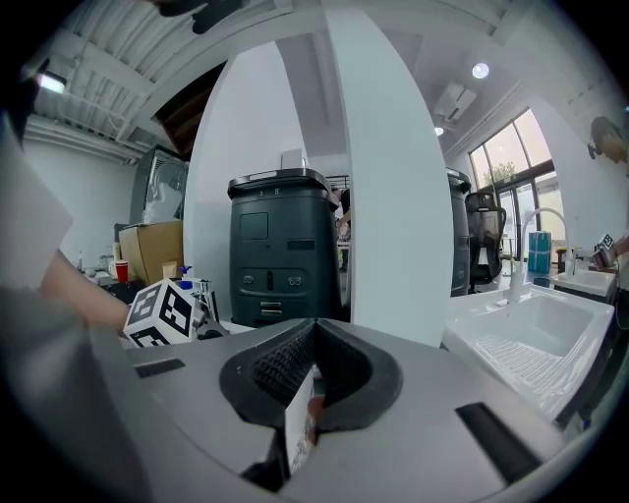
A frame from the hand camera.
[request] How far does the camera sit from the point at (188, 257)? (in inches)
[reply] 25.3
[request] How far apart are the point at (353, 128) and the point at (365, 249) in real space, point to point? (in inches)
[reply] 10.2
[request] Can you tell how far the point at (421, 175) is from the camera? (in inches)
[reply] 9.6
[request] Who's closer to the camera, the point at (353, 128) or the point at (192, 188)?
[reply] point at (353, 128)
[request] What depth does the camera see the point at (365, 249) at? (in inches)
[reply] 10.7
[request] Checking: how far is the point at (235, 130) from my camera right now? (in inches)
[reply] 33.9
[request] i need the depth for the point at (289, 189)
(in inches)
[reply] 25.0
